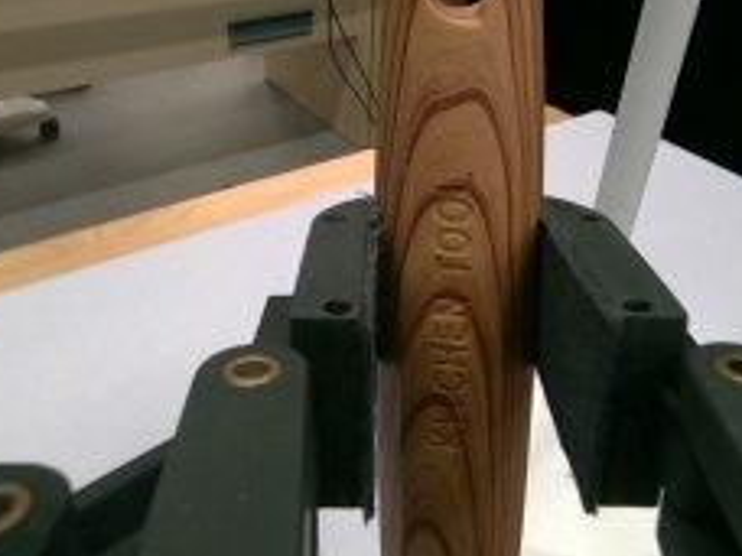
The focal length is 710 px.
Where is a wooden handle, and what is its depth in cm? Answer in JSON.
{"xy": [460, 141], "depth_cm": 9.3}
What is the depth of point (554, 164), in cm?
61.5
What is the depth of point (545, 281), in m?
0.096
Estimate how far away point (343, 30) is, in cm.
170.1
